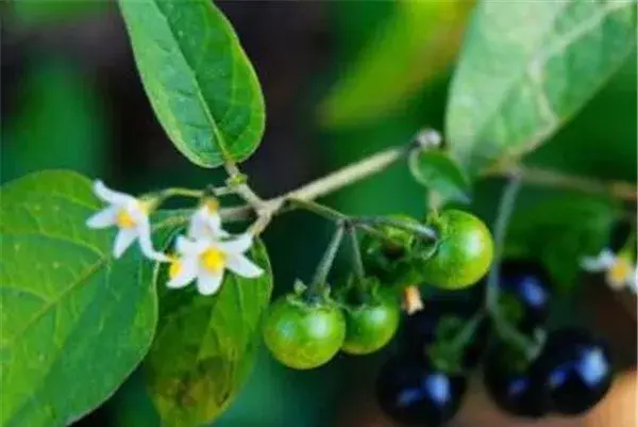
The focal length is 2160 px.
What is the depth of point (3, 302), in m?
0.19
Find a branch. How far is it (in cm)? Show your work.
Location: (332, 181)
Endpoints: (225, 219), (438, 136)
Span in the image = √((438 - 225)² + (219 - 136)²) = 229 px
True span ≈ 2.1 cm
Depth = focal length · true span / span in the image = 2160 · 2.1 / 229 = 19.8 cm
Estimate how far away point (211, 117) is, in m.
0.19
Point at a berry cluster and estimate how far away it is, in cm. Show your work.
Location: (376, 291)
Endpoints: (270, 350), (483, 225)
Span in the image = √((483 - 270)² + (350 - 225)²) = 247 px
True span ≈ 2.1 cm
Depth = focal length · true span / span in the image = 2160 · 2.1 / 247 = 18.4 cm
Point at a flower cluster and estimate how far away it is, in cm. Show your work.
Location: (190, 247)
Endpoints: (101, 211), (263, 273)
Span in the image = √((263 - 101)² + (273 - 211)²) = 173 px
True span ≈ 1.5 cm
Depth = focal length · true span / span in the image = 2160 · 1.5 / 173 = 18.7 cm
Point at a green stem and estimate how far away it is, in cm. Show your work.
Location: (496, 272)
Endpoints: (510, 342), (513, 174)
Span in the image = √((513 - 510)² + (342 - 174)²) = 168 px
True span ≈ 1.8 cm
Depth = focal length · true span / span in the image = 2160 · 1.8 / 168 = 23.1 cm
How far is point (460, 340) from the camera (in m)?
0.22
